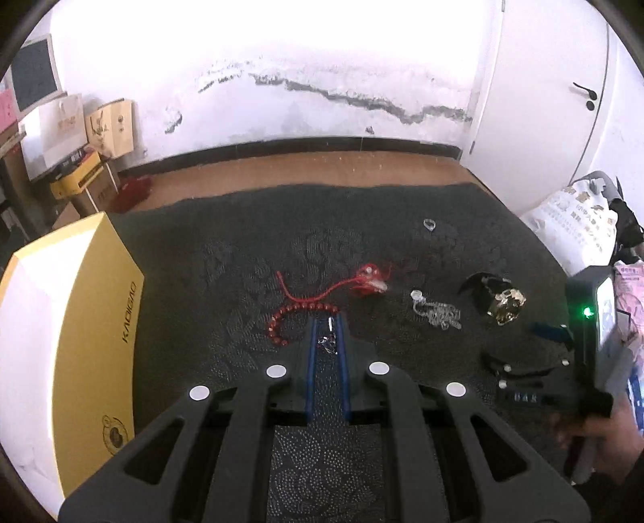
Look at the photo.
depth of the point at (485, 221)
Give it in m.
0.371 m
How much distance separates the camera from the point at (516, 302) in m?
0.211 m
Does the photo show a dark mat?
Yes
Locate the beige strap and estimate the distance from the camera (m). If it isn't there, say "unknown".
unknown
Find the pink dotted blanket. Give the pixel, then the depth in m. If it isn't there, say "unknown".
unknown
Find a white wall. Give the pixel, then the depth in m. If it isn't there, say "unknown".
(322, 80), 1.141 m
